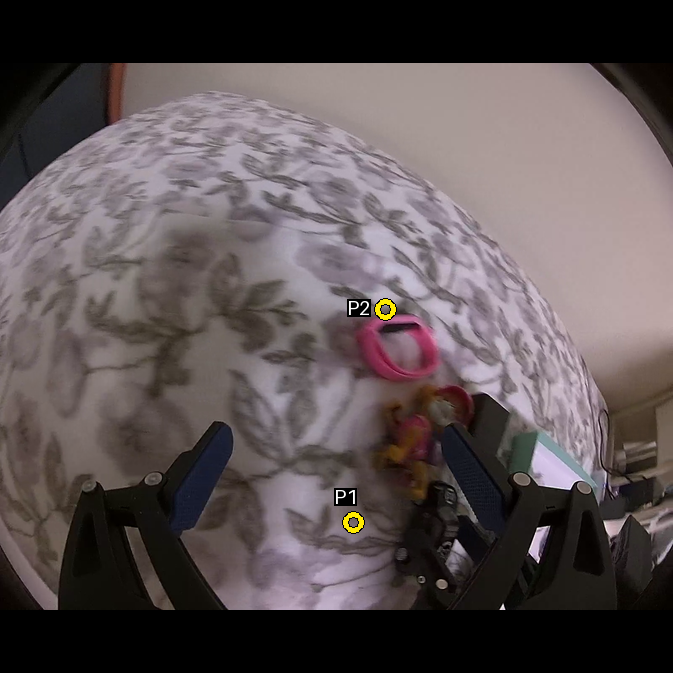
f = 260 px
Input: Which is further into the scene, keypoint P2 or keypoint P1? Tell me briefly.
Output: Looks like keypoint P2.
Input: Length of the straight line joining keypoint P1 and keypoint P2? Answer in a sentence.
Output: I get 158 mm.
